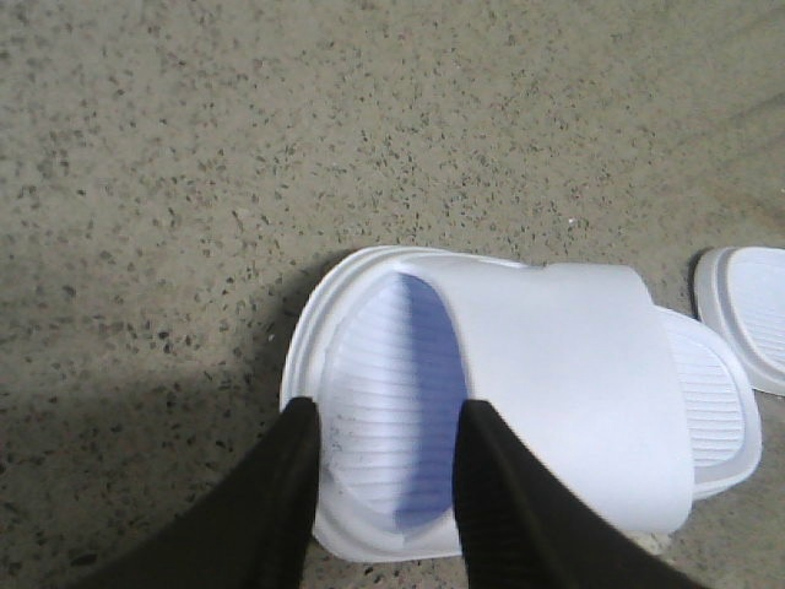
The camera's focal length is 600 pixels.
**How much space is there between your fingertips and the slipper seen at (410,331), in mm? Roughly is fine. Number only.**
72

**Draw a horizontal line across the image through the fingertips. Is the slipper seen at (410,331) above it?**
yes

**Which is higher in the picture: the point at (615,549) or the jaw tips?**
the jaw tips

